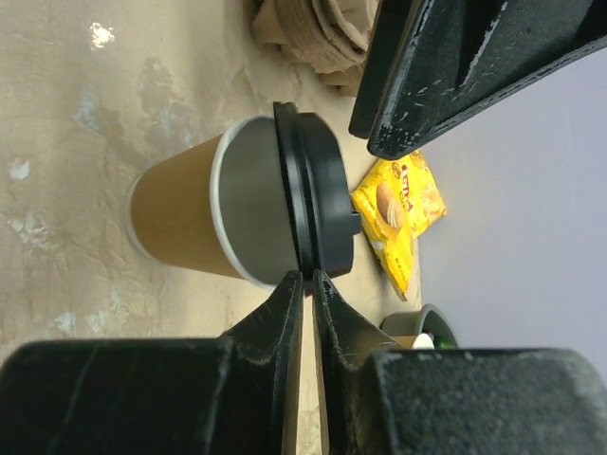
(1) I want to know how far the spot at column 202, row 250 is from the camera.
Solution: ~17.5 centimeters
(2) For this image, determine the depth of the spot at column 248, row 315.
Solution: ~9.7 centimeters
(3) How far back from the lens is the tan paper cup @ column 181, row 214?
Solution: ~17.5 centimeters
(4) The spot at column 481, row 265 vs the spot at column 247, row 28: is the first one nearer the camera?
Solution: no
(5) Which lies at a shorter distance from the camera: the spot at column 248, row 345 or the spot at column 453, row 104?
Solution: the spot at column 248, row 345
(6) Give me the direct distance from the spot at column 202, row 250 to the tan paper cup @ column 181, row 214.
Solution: ~2.0 centimeters
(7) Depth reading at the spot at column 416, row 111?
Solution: ~13.0 centimeters
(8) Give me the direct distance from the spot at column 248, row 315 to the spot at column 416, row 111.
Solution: ~8.9 centimeters
